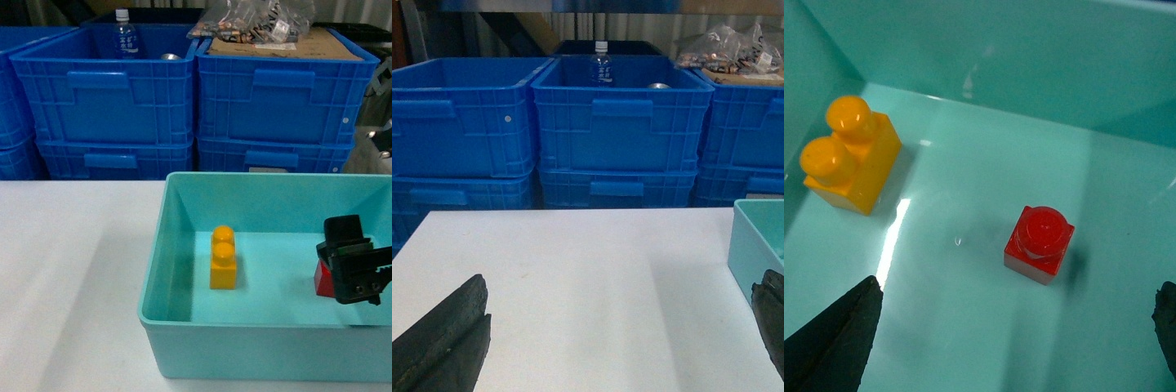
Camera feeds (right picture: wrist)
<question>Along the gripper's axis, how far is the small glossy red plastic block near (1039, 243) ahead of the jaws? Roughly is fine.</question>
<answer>0.05 m</answer>
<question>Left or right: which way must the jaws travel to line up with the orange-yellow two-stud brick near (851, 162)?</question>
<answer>left</answer>
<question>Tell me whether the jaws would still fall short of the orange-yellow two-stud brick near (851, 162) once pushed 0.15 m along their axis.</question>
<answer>no</answer>
